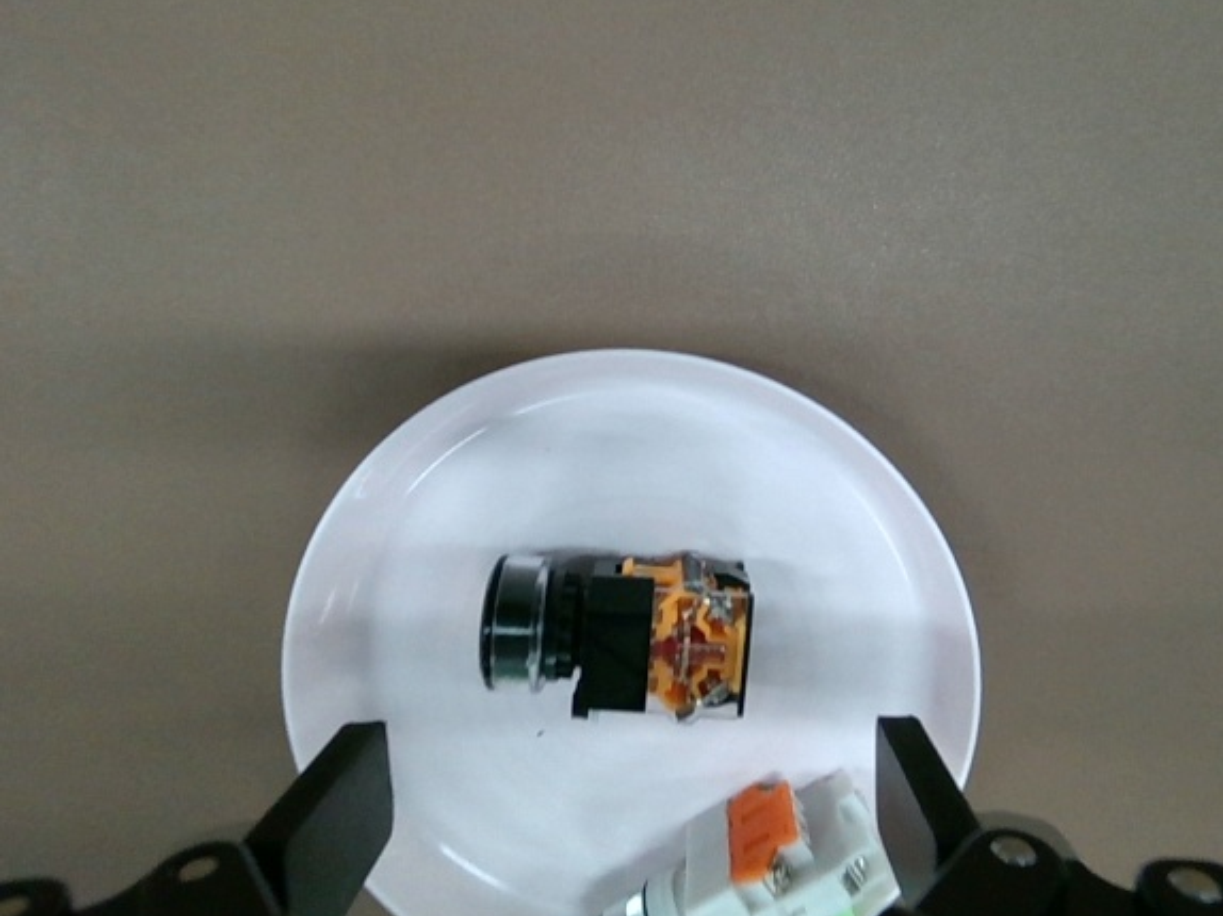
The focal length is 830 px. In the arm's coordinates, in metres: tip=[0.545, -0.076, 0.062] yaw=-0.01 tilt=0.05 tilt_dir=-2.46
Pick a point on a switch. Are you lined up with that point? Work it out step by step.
Switch: pixel (618, 638)
Where the gripper would land: (646, 656)
Error right in the picture ≈ -0.007 m
Error up in the picture ≈ 0.005 m
Picture right, in the arm's axes = (cos(yaw), sin(yaw)) = (cos(-0.01), sin(-0.01)) = (1.000, -0.010)
Picture up, in the arm's axes = (-sin(yaw), cos(yaw)) = (0.010, 1.000)
Move = error right × picture right + error up × picture up = -0.007 × (1.000, -0.010) + 0.005 × (0.010, 1.000) = (-0.007, 0.005) m
Target = tip + move = (0.545, -0.076) + (-0.007, 0.005) = (0.538, -0.071) m
Length of the move = √((-0.007)² + 0.005²) = 0.009 m
Lined up (within 0.02 m)? 0.009 < 0.02, so yes
